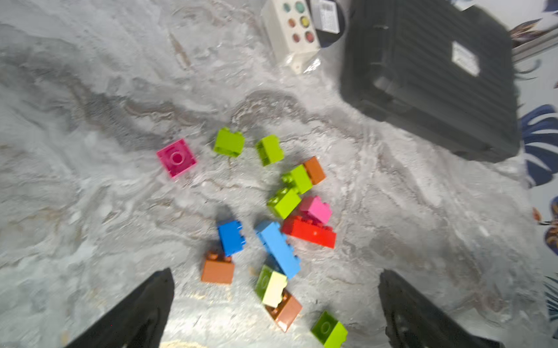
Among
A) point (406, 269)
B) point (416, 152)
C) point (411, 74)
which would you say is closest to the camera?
point (411, 74)

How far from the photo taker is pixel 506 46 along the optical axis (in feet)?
1.538

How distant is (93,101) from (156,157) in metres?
0.085

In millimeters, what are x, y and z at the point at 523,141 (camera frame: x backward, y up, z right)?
(-653, 90, 715)

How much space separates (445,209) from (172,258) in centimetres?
47.9

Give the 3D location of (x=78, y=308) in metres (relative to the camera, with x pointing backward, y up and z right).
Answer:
(-0.214, -0.120, -0.191)

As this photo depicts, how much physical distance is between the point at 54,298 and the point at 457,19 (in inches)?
27.40

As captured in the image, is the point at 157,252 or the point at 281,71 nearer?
the point at 157,252

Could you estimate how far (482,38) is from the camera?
0.432 meters

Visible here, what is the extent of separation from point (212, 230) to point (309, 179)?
0.135 meters

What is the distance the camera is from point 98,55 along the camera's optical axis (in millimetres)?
239

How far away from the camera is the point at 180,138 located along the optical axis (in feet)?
0.814

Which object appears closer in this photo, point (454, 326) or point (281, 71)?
point (454, 326)

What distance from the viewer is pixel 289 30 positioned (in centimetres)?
29.5

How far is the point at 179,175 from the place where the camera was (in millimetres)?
256

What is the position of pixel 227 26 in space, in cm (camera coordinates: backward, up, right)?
(-30.4, 19.9, -7.5)

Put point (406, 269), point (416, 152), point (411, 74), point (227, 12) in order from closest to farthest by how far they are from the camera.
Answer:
point (227, 12)
point (411, 74)
point (406, 269)
point (416, 152)

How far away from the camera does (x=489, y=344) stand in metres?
0.351

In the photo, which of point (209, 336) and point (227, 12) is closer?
point (209, 336)

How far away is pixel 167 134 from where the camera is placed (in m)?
0.259

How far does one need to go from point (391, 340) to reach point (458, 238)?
463 millimetres

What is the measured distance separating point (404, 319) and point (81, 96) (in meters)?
0.324

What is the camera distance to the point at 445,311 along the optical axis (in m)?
0.402
